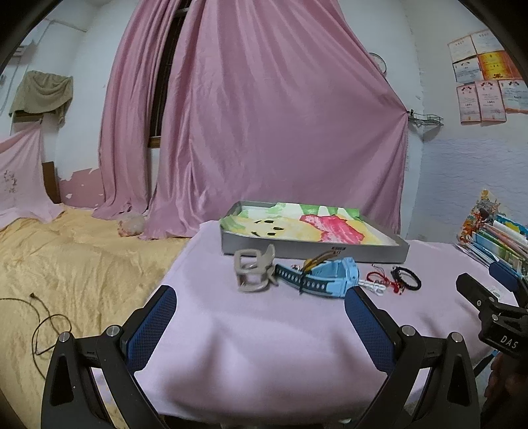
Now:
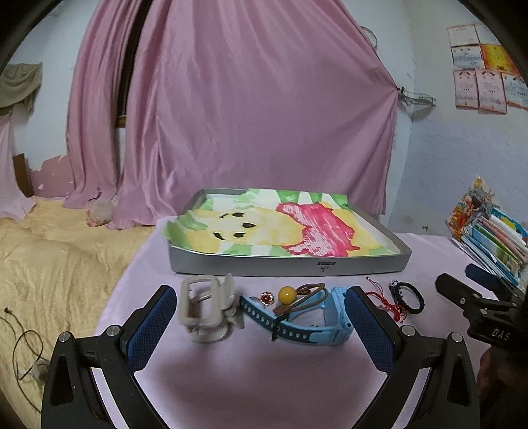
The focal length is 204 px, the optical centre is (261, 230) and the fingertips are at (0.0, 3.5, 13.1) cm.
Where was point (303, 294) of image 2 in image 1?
[321, 263]
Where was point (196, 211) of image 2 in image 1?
[235, 217]
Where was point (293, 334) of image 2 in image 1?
[314, 285]
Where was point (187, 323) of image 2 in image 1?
[240, 273]
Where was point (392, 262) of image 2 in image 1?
[393, 252]
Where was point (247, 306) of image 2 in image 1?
[281, 270]
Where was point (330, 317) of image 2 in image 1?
[340, 272]
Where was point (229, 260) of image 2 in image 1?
[268, 242]
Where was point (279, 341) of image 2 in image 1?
[304, 294]
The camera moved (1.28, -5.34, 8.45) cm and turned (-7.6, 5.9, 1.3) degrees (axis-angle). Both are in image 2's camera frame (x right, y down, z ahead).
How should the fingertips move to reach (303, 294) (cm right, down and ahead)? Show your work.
In image 1: (321, 263)
Lens distortion: small
With the camera's turn undone = (321, 263) rotated by (7.6, -5.9, -1.3) degrees = (299, 234)
Disparity in y = 234 - 294 = -60 px
Pixels from centre = 234 - 230 = 4 px
Depth = (focal length · move down - pixels from centre · move ahead) / disparity = (204 · (-5.34) - 4 · 8.45) / (-60) = (-1089.36 - 33.8) / (-60) = -1123.16 / (-60) = 18.7 cm
Right of the camera ≈ 4.1 cm
Down from the camera ≈ 6.2 cm
From the fingertips = (right, down, depth) - fingertips = (4.1, 6.2, 18.7) - (0.0, 3.5, 13.1) = (4.1, 2.7, 5.6) cm
Between the fingers? no
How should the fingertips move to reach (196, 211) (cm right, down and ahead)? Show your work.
In image 1: (235, 217)
Lens distortion: small
With the camera's turn undone = (235, 217) rotated by (7.6, -5.9, -1.3) degrees = (212, 190)
Disparity in y = 190 - 211 = -21 px
Pixels from centre = 190 - 230 = -40 px
Depth = (focal length · move down - pixels from centre · move ahead) / disparity = (204 · (-5.34) - (-40) · 8.45) / (-21) = (-1089.36 - (-338)) / (-21) = -751.36 / (-21) = 35.8 cm
Right of the camera ≈ -11.9 cm
Down from the camera ≈ -3.4 cm
From the fingertips = (right, down, depth) - fingertips = (-11.9, -3.4, 35.8) - (0.0, 3.5, 13.1) = (-11.9, -6.9, 22.7) cm
Between the fingers? no
